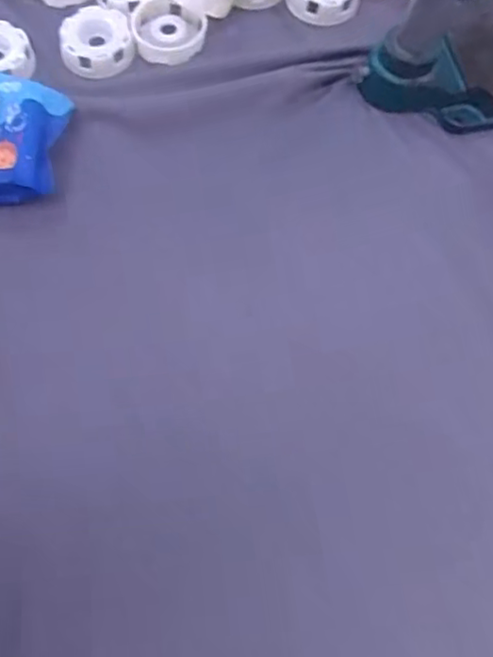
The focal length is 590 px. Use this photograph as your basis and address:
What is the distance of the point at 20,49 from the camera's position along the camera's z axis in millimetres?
486

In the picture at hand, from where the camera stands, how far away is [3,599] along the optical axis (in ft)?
1.20

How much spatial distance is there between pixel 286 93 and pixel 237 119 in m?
0.05

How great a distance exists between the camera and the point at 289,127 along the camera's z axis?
49.8cm

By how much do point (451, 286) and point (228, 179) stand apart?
0.616 ft

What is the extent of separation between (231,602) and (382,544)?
0.343 ft

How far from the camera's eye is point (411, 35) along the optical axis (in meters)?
0.48

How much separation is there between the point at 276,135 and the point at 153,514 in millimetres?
312

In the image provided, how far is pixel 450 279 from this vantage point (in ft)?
1.54

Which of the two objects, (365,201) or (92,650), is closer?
(92,650)

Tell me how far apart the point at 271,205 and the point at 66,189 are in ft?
0.54

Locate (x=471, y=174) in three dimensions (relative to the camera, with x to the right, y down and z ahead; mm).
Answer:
(175, -123, 511)

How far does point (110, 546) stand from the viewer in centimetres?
38.9

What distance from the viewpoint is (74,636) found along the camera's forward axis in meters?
0.37

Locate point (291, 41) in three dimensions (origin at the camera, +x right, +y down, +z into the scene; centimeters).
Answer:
(3.4, -24.8, 53.0)

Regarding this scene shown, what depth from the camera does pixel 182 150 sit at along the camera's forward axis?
47.6 cm

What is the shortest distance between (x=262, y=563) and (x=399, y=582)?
85 millimetres

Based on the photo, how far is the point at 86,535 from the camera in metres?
0.39

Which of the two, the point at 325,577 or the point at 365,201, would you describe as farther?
the point at 365,201

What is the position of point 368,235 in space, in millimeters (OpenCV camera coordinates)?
(89, -71, 477)
